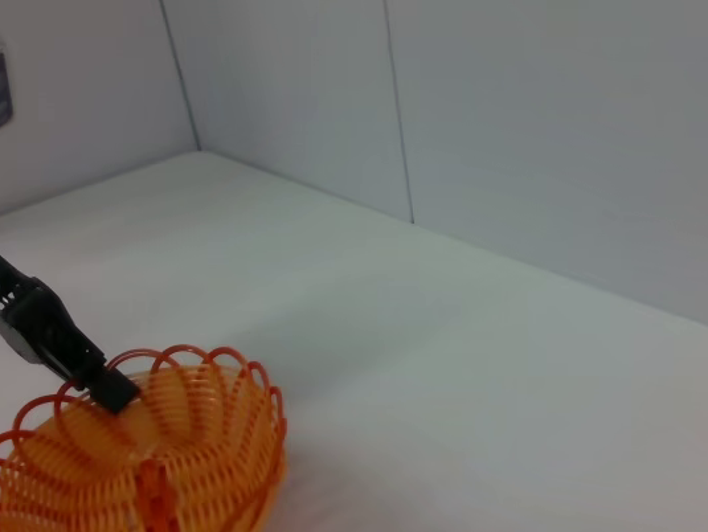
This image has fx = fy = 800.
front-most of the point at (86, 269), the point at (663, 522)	The point at (663, 522)
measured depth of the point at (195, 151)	0.955 m
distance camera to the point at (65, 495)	0.402 m
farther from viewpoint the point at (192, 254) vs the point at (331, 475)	The point at (192, 254)
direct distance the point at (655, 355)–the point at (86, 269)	0.467 m
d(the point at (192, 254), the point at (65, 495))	0.310 m
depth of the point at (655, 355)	0.456 m
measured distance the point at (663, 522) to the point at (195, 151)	0.731 m
